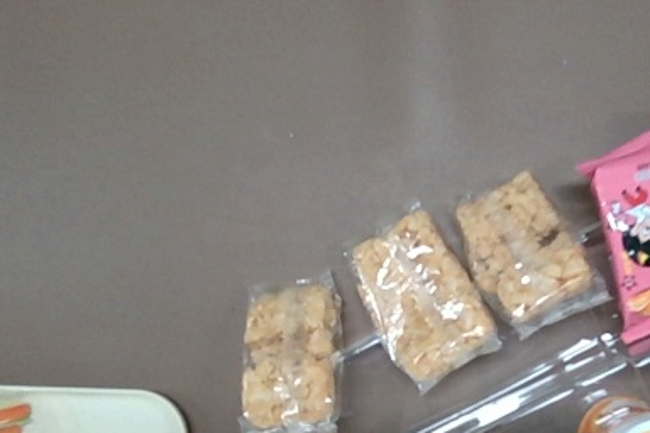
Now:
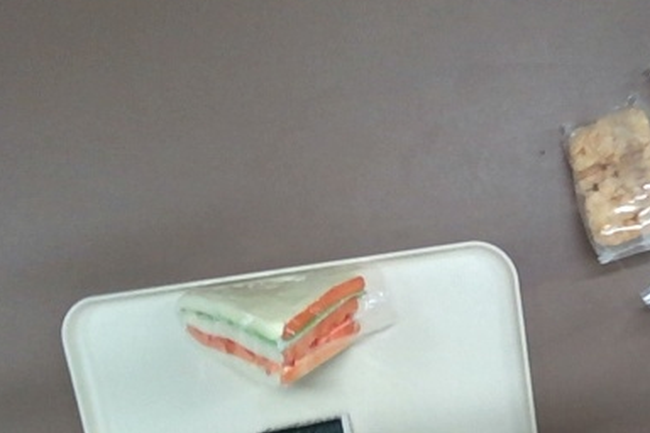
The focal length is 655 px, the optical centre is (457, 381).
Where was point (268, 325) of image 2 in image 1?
out of view
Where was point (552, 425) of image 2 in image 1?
out of view
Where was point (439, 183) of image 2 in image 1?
[122, 321]
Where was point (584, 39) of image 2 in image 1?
[288, 204]
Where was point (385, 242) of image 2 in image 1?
[59, 372]
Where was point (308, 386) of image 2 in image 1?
out of view
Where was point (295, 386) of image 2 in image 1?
out of view
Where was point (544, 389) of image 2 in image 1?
out of view
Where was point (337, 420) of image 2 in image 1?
out of view
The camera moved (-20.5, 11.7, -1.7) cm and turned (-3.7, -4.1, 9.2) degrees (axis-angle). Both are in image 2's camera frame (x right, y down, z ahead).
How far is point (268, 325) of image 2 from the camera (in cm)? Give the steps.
Same point in image 1: out of view, so can't triangulate
Depth by eye ≈ 43.6 cm
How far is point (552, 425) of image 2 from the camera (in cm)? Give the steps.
Same point in image 1: out of view, so can't triangulate
Depth by eye ≈ 53.9 cm
